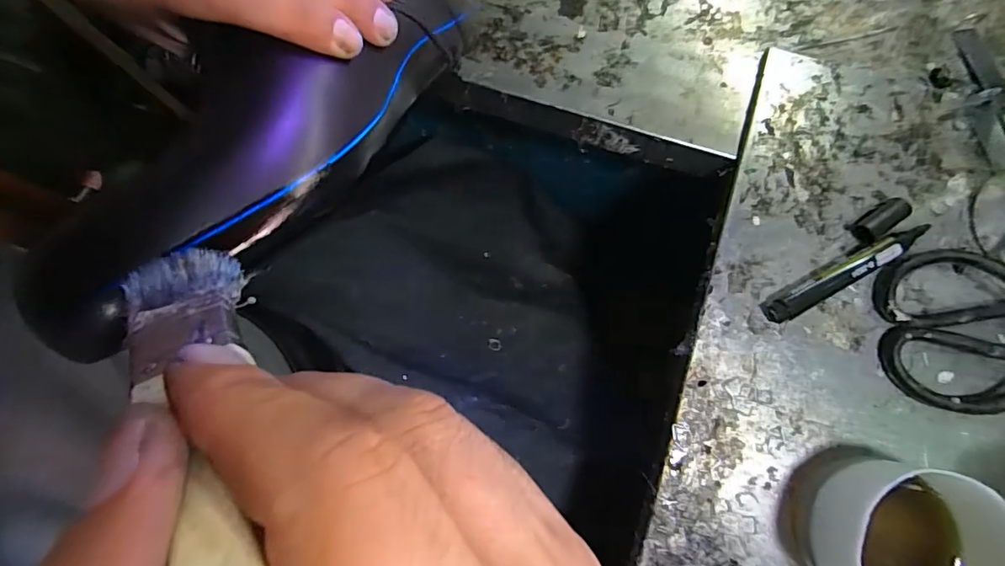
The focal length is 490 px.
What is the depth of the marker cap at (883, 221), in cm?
33.7
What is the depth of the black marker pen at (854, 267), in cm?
33.0
